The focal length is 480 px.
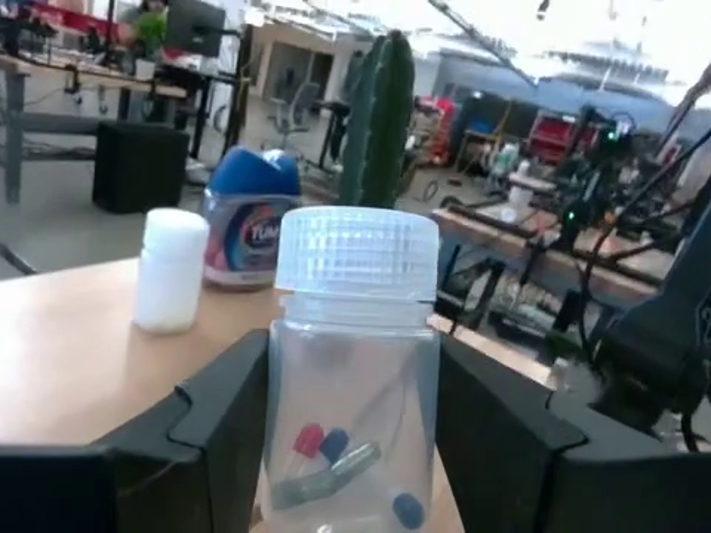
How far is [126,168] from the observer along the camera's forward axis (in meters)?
2.880

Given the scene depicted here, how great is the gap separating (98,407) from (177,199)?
3.424m

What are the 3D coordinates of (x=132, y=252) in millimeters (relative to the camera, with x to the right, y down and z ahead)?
(-1235, -78, 2550)

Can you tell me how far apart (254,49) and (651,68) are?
4151 millimetres

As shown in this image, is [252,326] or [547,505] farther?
[252,326]

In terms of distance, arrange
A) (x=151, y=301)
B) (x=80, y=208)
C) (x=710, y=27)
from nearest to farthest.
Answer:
(x=151, y=301), (x=80, y=208), (x=710, y=27)

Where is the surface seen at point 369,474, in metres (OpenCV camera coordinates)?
(0.003, 0.040, 0.091)

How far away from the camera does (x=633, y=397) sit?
505 mm

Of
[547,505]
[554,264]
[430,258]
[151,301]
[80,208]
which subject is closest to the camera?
[547,505]

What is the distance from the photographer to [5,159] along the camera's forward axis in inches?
102.93

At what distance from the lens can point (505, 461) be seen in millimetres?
70

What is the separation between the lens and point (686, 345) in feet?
1.515

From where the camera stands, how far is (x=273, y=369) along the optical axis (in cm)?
9.4

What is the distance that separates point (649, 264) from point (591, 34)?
15.425 feet

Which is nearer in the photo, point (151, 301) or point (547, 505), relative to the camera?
point (547, 505)

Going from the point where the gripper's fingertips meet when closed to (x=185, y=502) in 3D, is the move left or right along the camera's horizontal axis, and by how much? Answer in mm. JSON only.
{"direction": "left", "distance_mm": 18}

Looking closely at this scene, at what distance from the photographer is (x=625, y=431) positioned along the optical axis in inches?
2.60

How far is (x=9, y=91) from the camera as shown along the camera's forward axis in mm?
2492

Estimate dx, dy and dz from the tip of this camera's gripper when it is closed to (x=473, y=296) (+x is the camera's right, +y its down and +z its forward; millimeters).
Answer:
(591, 135, 2389)

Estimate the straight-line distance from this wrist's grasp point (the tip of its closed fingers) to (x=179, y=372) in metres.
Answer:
0.143

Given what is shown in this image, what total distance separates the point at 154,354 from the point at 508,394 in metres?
0.198

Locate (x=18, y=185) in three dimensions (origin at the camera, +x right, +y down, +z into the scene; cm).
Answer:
(-202.4, -48.7, 269.1)

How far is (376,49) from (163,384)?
39.7cm

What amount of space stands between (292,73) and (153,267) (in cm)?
554.6

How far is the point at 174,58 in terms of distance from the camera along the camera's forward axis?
11.202ft

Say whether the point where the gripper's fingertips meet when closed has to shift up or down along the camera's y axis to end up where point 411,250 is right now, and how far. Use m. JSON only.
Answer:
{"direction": "up", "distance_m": 0.023}

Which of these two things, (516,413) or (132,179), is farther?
(132,179)
